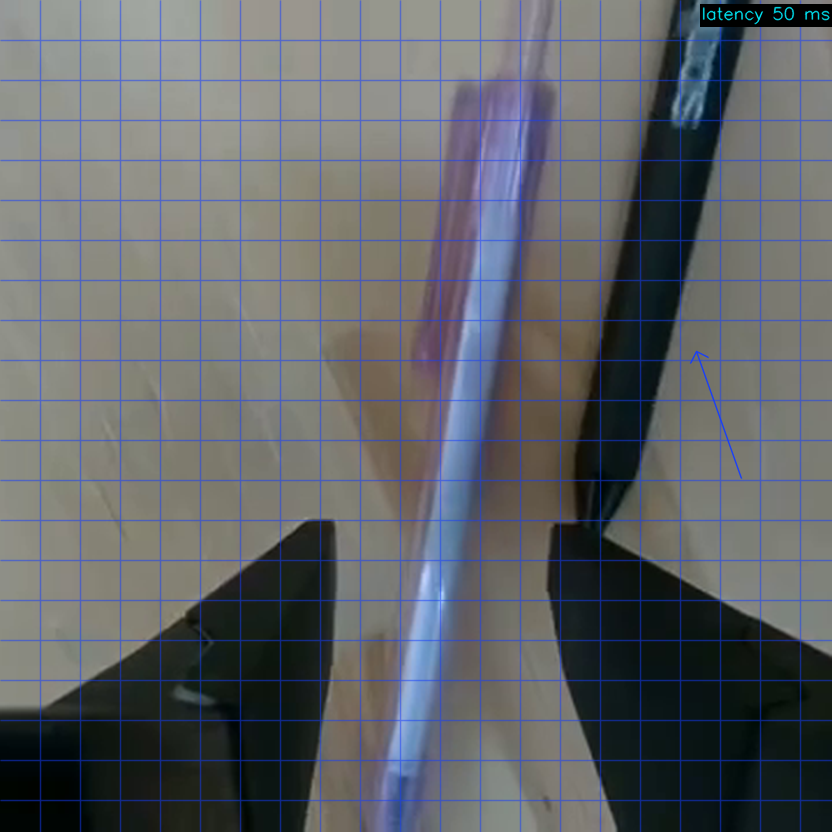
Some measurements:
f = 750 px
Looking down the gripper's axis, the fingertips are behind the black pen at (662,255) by 0.023 m.
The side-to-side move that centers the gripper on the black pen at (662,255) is 0.035 m right.
